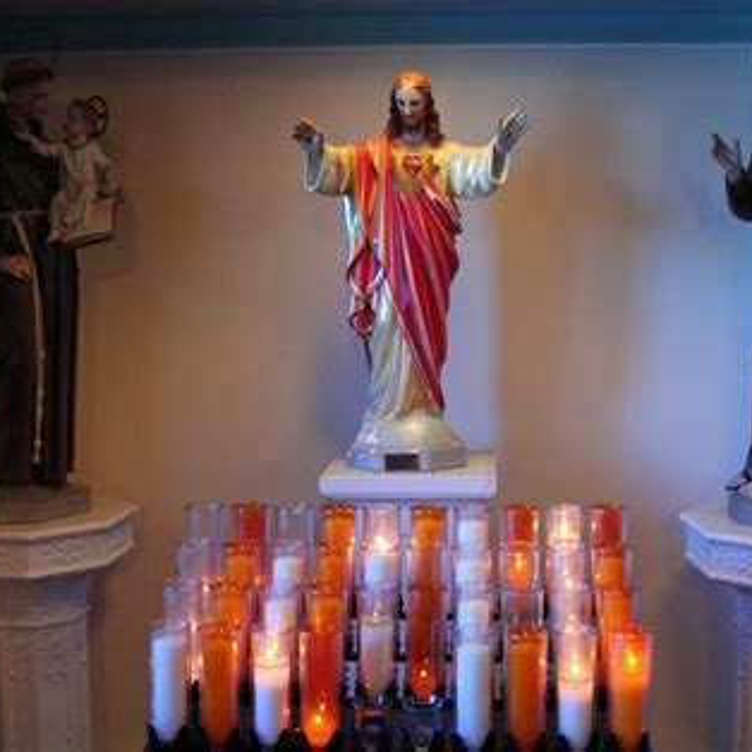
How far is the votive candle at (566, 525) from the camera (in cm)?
239.8
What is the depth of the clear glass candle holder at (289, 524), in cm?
246.1
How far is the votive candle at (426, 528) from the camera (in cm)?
237.1
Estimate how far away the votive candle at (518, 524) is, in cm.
238.7
